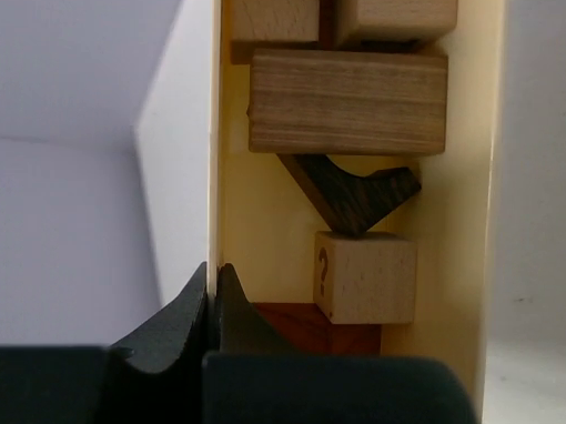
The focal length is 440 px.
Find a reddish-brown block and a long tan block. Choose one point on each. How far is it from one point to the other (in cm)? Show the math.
Reddish-brown block: pixel (307, 329), depth: about 16.7 cm
Long tan block: pixel (347, 100), depth: about 13.7 cm
Gap across the image: about 8.0 cm
Depth gap = 16.7 - 13.7 = 3.0 cm
Total distance = sqrt(gap across the image^2 + depth gap^2) = sqrt(8.0^2 + 3.0^2) = 8.5 cm
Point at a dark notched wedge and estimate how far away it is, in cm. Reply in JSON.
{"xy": [347, 195], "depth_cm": 15.5}
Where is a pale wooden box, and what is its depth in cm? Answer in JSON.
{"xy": [482, 169], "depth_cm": 12.6}
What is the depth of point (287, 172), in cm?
17.3
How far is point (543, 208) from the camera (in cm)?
17.1
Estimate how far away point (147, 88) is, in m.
0.623
